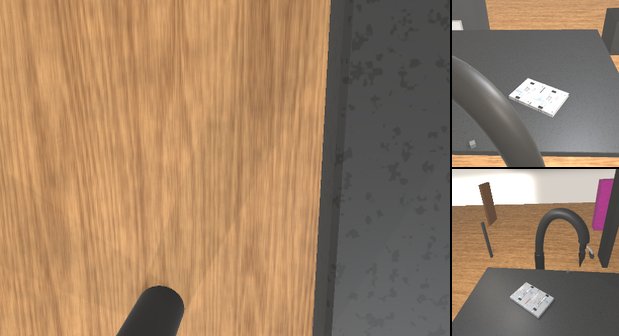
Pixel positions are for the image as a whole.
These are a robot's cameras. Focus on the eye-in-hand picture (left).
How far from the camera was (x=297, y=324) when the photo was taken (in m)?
0.79

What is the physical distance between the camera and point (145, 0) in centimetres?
71.9

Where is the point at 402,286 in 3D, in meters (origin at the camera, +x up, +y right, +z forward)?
(-0.036, 0.053, 0.126)

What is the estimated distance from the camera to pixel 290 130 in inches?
28.88

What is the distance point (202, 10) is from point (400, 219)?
0.66 metres

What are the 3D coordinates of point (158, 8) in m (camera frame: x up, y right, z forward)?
(0.256, -0.107, 0.719)

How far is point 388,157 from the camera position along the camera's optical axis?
12.0 centimetres

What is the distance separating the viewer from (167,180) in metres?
0.77

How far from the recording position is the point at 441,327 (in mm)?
127

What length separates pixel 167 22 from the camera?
722 millimetres

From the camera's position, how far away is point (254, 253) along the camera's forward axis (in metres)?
0.78

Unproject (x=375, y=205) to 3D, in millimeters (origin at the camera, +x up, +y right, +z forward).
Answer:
(-11, 44, 123)

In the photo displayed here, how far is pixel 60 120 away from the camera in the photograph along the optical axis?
30.06 inches

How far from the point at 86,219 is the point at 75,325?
0.713 feet
